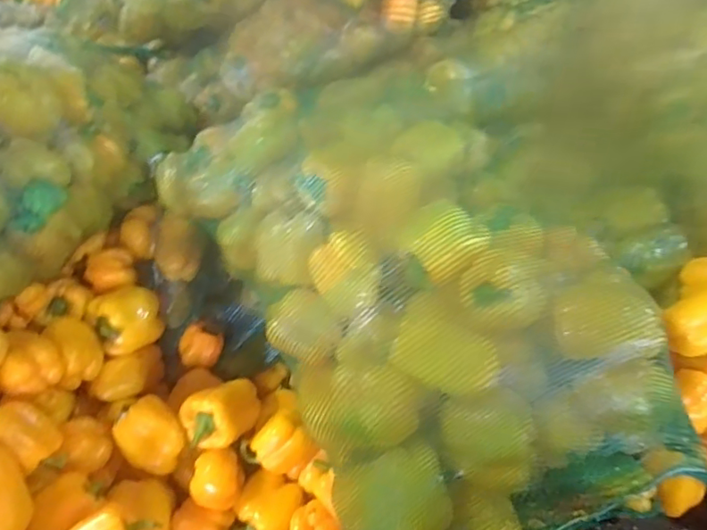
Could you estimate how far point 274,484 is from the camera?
2.513 ft

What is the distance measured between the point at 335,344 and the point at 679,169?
69.7 cm

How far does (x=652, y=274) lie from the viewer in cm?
85.9

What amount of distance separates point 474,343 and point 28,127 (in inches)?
25.44

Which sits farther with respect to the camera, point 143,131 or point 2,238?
point 143,131

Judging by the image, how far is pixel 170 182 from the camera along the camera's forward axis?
82.0 cm

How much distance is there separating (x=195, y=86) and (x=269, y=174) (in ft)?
1.638

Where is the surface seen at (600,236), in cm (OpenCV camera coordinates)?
(40.6, -4.6, 89.8)

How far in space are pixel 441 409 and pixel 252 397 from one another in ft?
1.020

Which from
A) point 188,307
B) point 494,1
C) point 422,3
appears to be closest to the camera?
point 188,307

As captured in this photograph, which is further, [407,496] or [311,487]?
[311,487]

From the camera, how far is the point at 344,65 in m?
1.027

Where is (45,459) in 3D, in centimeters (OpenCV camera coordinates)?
(-39.3, 24.8, 69.6)

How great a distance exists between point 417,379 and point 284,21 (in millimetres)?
783

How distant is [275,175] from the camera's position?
760 mm

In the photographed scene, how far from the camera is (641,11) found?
3.252 feet

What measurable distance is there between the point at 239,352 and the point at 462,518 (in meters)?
0.455

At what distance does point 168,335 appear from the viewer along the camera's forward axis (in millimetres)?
891

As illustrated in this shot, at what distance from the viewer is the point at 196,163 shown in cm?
83.3

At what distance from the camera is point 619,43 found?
40.07 inches

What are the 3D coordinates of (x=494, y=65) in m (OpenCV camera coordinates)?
(0.266, -0.378, 1.033)

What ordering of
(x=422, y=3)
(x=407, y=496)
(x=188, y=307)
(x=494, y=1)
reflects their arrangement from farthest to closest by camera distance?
1. (x=494, y=1)
2. (x=422, y=3)
3. (x=188, y=307)
4. (x=407, y=496)

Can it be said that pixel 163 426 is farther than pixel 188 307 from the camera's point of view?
No
